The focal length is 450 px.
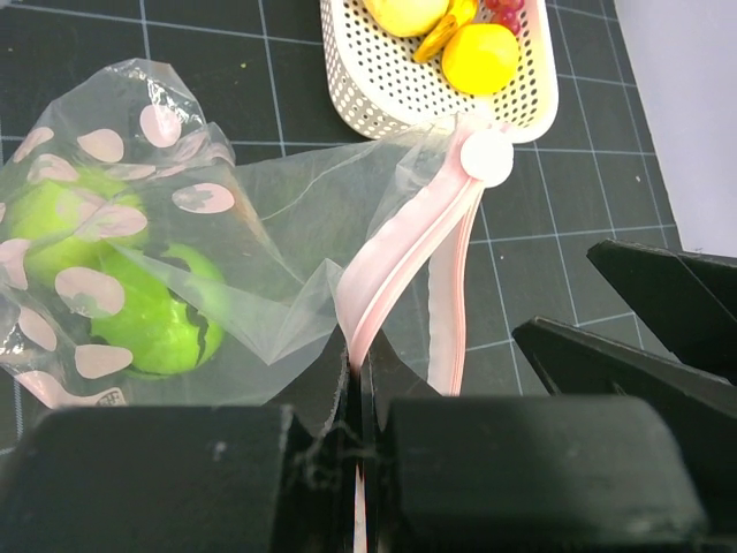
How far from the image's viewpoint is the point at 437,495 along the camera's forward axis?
0.099ft

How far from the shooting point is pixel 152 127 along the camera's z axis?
0.35m

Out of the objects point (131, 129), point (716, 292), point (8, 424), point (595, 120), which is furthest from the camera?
point (595, 120)

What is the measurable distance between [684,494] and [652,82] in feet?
2.73

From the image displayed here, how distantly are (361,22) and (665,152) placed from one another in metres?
0.49

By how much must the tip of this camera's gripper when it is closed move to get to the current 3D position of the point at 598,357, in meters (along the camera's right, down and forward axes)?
(0.079, 0.008, 0.000)

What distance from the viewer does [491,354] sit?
0.46 meters

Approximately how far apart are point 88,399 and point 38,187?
0.15 m

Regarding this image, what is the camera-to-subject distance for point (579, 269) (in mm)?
541

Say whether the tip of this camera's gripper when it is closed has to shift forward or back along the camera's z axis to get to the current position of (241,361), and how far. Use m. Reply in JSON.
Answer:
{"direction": "forward", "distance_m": 0.216}

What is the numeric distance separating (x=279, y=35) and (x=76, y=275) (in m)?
0.29

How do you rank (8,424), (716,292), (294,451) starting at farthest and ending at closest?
(8,424)
(716,292)
(294,451)

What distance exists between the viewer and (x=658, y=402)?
0.451 ft

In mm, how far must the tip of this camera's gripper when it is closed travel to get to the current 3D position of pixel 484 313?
342

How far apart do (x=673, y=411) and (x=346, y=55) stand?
32.6cm

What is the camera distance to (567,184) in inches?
22.06

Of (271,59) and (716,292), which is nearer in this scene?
(716,292)

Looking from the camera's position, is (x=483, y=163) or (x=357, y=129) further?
(x=357, y=129)

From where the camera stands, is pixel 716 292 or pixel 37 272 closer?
pixel 716 292

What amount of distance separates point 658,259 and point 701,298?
0.03m

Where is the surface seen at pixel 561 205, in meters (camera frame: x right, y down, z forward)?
(0.234, -0.089, 0.549)

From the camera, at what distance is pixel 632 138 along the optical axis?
639 millimetres

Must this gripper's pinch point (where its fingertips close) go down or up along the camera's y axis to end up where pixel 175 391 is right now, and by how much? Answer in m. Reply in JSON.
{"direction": "down", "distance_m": 0.067}

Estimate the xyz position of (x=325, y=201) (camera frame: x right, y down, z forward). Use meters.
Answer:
(-0.041, -0.071, 0.414)

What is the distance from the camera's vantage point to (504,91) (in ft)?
1.63

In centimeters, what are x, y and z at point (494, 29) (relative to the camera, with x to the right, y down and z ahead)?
(12.6, -25.1, 45.1)

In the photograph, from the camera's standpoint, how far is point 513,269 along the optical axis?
49.7 cm
